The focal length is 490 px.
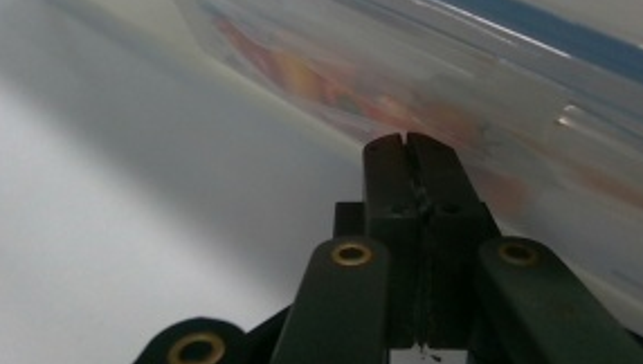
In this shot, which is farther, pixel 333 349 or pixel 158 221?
pixel 158 221

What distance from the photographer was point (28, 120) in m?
0.184

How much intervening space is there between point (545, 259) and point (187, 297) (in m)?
0.104

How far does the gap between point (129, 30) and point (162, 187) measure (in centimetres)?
7.7

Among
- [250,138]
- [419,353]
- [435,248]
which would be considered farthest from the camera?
[250,138]

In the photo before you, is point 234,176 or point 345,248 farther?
point 234,176

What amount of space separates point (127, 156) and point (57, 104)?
4.0cm

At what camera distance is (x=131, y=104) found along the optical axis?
0.590 ft

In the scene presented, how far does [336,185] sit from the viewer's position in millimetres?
152

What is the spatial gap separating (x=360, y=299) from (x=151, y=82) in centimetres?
14.7

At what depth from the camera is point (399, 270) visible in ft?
0.264

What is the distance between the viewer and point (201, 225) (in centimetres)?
15.3

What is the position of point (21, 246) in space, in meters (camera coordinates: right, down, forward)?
(-0.092, 0.019, 0.160)

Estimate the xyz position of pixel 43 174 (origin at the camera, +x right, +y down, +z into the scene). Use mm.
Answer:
(-92, -3, 172)

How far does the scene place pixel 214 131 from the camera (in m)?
0.169

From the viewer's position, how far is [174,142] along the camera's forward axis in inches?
6.65

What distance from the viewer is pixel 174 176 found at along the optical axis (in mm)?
163

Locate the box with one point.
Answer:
(560, 25)
